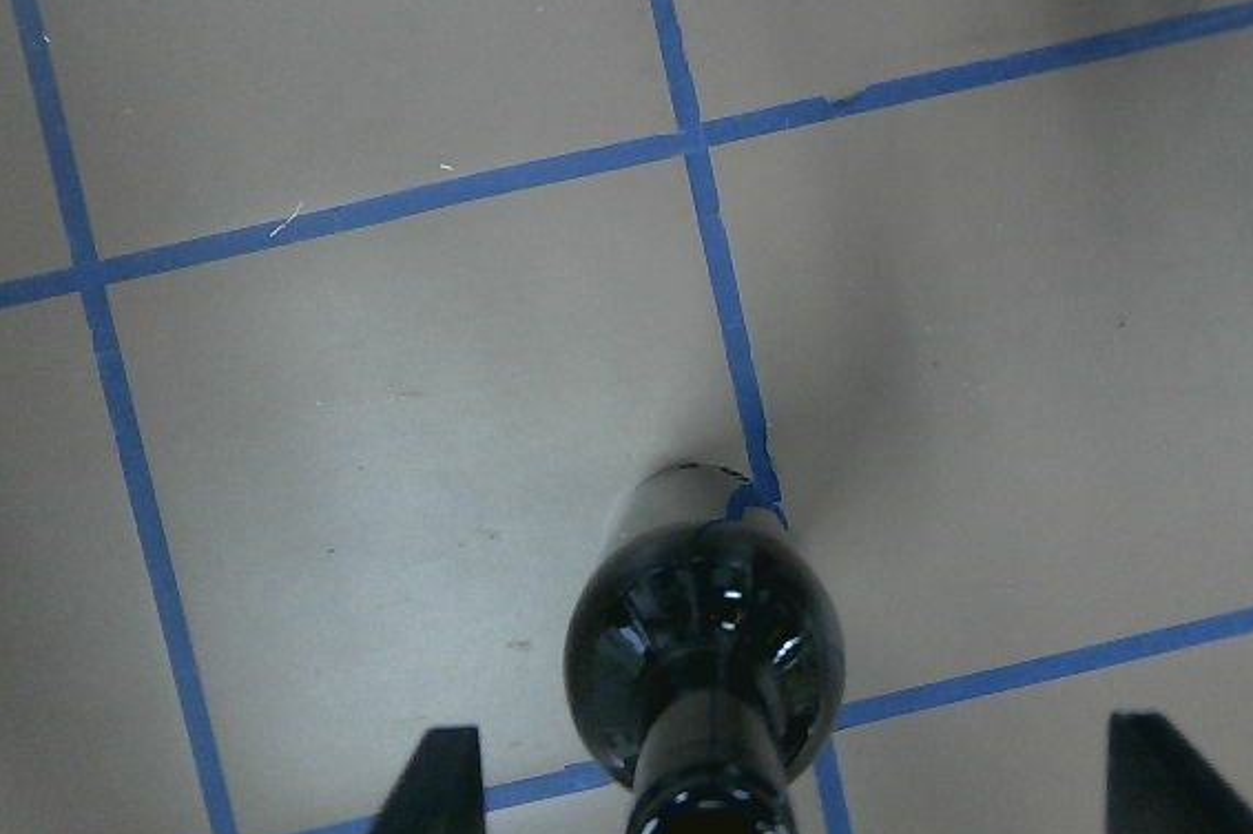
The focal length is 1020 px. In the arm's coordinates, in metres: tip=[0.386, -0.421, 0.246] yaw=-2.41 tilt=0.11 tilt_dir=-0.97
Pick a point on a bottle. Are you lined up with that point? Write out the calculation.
Bottle: pixel (702, 653)
Spot straight below the gripper: (757, 612)
Gap right in the picture ≈ -0.013 m
Gap up in the picture ≈ -0.007 m
Picture right, in the arm's axes = (cos(yaw), sin(yaw)) = (cos(-2.41), sin(-2.41)) = (-0.744, -0.668)
Picture up, in the arm's axes = (-sin(yaw), cos(yaw)) = (0.668, -0.744)
Move = gap right · picture right + gap up · picture up = -0.013 · (-0.744, -0.668) + (-0.007) · (0.668, -0.744) = (0.005, 0.014) m
Goal = tip + move = (0.386, -0.421) + (0.005, 0.014) = (0.391, -0.407) m
Length of the move = √(0.005² + 0.014²) = 0.015 m
Lined up (within 0.02 m)? 0.015 < 0.02, so yes
